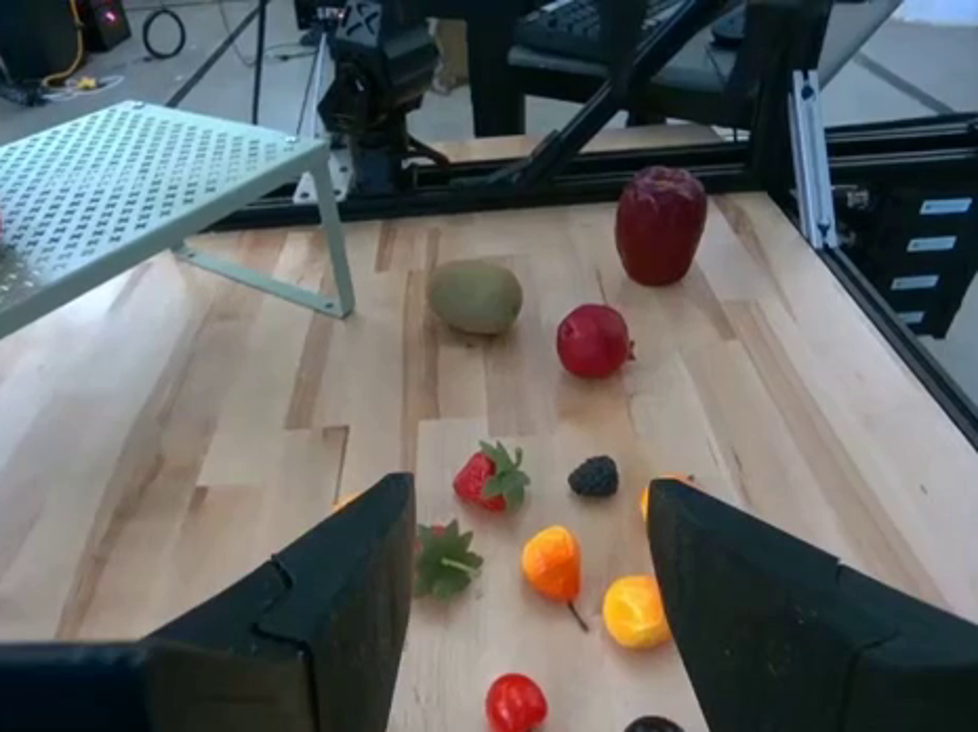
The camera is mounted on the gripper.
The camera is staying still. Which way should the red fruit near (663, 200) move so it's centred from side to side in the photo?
left
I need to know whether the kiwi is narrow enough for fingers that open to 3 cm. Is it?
no
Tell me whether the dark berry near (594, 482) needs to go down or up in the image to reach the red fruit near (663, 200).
up
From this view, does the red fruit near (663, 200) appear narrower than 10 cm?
yes
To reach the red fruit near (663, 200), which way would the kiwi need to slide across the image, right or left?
right
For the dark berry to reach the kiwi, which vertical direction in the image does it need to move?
up
